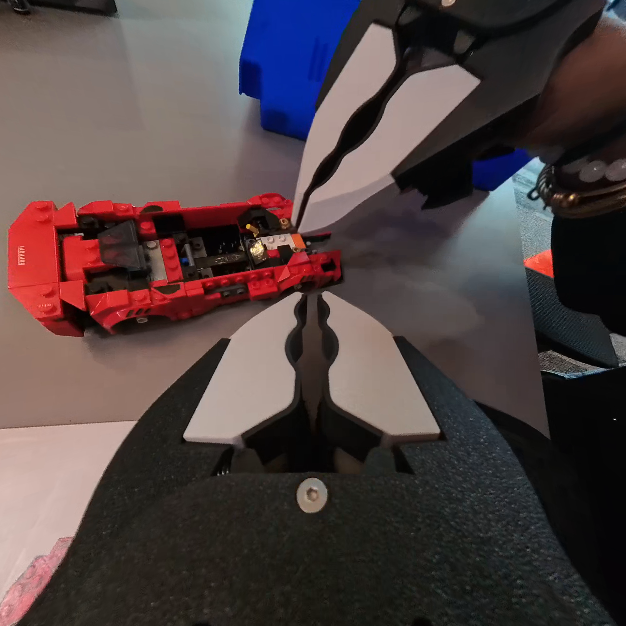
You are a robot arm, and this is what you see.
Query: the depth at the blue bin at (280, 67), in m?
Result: 0.200 meters
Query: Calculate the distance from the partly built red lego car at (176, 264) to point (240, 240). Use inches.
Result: 1.8 inches
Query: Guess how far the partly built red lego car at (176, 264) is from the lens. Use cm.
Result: 14.9 centimeters
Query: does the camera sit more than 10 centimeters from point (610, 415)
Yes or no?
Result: yes
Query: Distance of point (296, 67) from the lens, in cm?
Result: 19.9 centimeters
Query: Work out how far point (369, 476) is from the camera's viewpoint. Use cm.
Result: 5.2 centimeters
